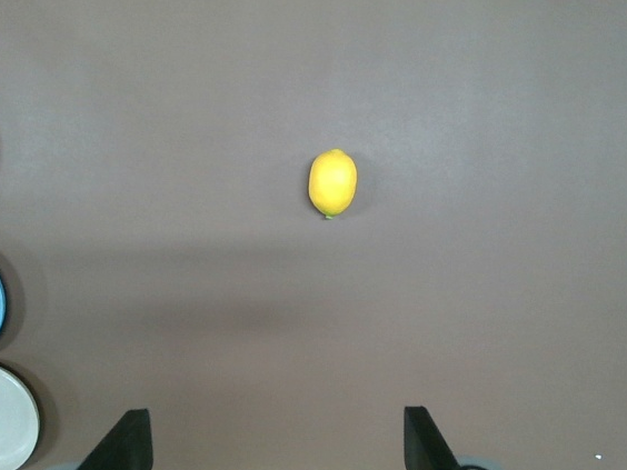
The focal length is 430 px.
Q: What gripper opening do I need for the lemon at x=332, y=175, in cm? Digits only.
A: 6.1
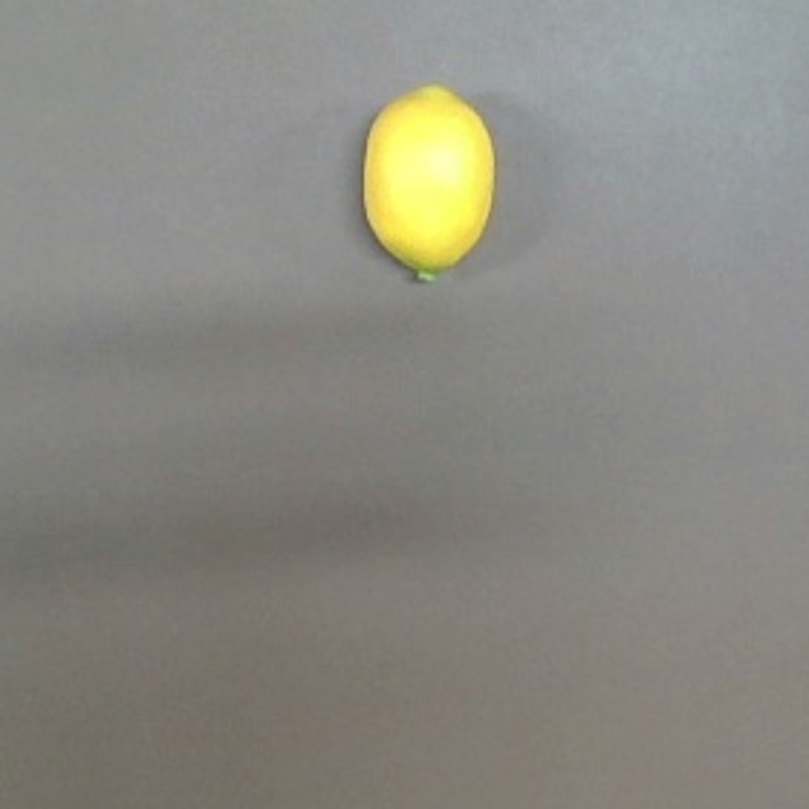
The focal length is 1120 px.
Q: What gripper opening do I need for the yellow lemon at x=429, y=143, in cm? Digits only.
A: 6.0
